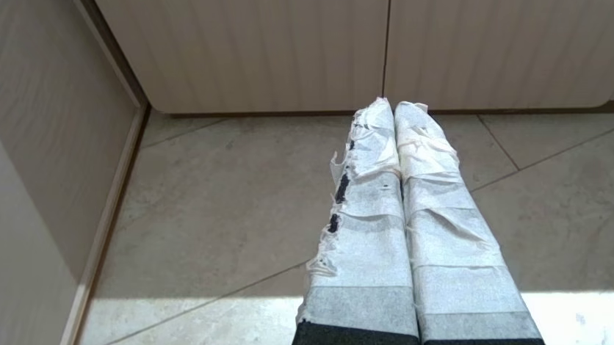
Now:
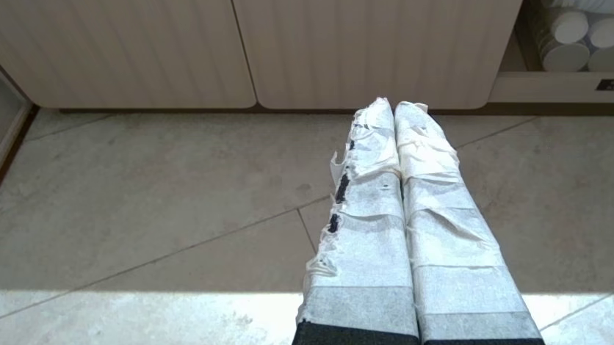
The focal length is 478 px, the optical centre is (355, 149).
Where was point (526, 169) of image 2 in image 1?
out of view
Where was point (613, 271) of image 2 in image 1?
out of view
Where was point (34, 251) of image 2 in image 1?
[173, 258]
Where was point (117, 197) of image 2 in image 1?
[247, 202]
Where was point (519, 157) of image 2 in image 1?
out of view
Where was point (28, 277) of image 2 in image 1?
[172, 284]
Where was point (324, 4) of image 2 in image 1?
[481, 5]
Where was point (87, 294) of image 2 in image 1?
[236, 301]
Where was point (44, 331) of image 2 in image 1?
[200, 339]
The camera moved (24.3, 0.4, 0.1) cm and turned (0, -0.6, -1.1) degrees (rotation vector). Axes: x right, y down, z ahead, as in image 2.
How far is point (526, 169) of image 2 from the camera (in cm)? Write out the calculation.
In image 1: out of view, so can't triangulate
Depth ≈ 88.9 cm
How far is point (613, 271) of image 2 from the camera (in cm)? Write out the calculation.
In image 1: out of view, so can't triangulate
Depth ≈ 77.4 cm
